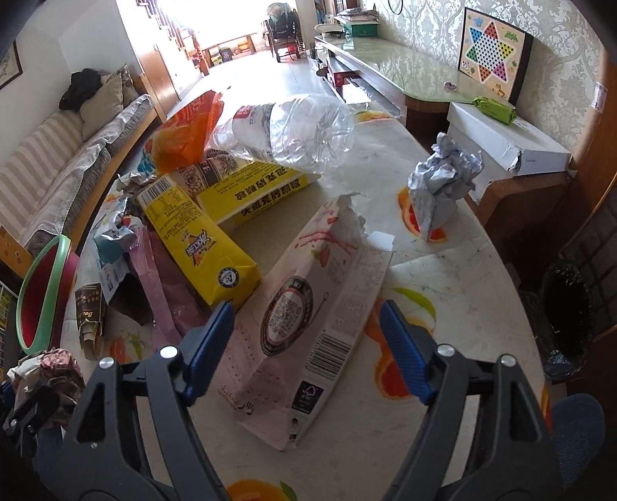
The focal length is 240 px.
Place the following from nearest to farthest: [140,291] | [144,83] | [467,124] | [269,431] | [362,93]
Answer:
[269,431], [140,291], [467,124], [362,93], [144,83]

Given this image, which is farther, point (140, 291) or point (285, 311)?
point (140, 291)

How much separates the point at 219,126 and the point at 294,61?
2.904m

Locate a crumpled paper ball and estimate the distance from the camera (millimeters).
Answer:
(444, 181), 153 millimeters

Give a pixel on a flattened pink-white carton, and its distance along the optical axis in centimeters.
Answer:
[309,320], 12.4 centimeters

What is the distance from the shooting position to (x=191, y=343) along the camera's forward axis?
0.259 ft

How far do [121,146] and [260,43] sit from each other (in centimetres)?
368.3

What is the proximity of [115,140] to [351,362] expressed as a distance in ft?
5.808

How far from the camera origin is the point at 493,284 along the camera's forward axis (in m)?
0.146

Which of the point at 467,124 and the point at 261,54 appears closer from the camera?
the point at 467,124

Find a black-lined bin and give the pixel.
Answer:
(563, 320)

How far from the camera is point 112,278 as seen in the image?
0.146 m

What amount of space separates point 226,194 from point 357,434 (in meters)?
0.202

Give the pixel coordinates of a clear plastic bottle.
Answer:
(305, 135)

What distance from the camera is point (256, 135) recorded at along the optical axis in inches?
6.29

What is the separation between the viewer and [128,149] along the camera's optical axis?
1.256m

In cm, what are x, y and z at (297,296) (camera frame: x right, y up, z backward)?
(-0.5, -2.7, -11.4)

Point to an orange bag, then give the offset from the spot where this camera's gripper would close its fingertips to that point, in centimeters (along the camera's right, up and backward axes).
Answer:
(185,131), offset (-10.7, 13.3, -4.3)

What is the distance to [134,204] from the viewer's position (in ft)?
0.670

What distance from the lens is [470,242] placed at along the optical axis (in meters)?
0.171

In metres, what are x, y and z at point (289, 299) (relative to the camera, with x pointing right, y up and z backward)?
(-0.008, -0.028, -0.112)

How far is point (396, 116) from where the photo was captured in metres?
0.610
